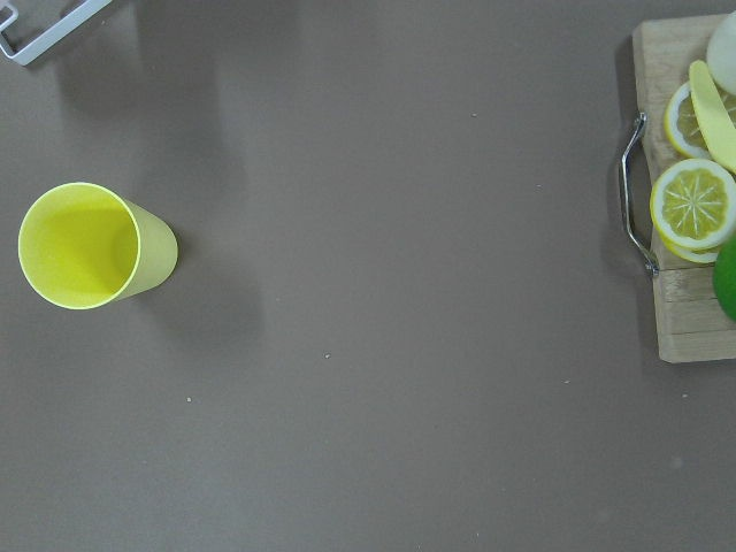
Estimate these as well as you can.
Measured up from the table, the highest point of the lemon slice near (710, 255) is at 28 millimeters.
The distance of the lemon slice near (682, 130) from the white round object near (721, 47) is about 55 millimeters.
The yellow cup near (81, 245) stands 82 millimeters high.
